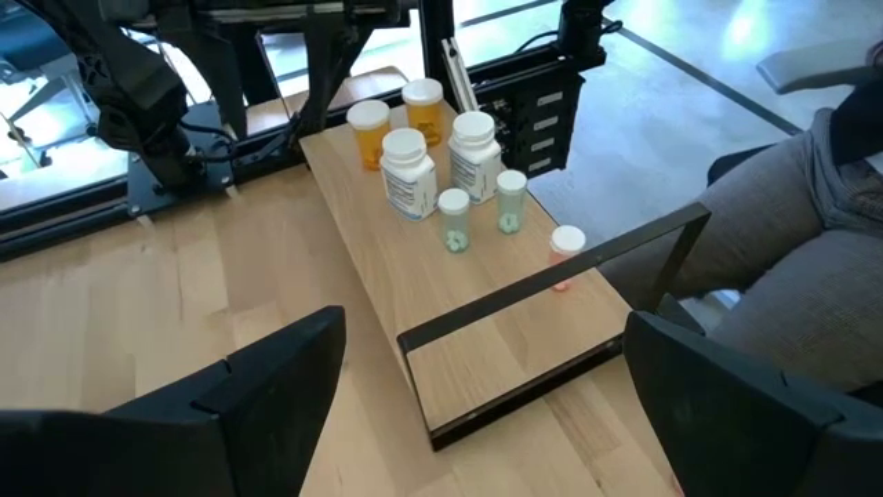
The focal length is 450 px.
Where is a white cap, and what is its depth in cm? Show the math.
Pixel: (369, 112)
Edge pixels: (350, 124), (386, 106)
Size in the image = √((386 − 350)² + (124 − 106)²) = 40 px
True size ≈ 4.3 cm
Depth = focal length × true size ÷ size in the image = 450 × 4.3 ÷ 40 = 48.4 cm
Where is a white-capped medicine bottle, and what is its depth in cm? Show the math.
Pixel: (406, 163)
Edge pixels: (400, 128), (418, 219)
Size in the image = √((418 − 400)² + (219 − 128)²) = 93 px
True size ≈ 8.9 cm
Depth = focal length × true size ÷ size in the image = 450 × 8.9 ÷ 93 = 43.1 cm
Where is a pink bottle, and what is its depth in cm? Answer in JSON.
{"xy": [569, 239], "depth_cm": 35.1}
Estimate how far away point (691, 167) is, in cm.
169.1
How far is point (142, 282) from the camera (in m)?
0.489
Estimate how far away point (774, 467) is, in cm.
6.4
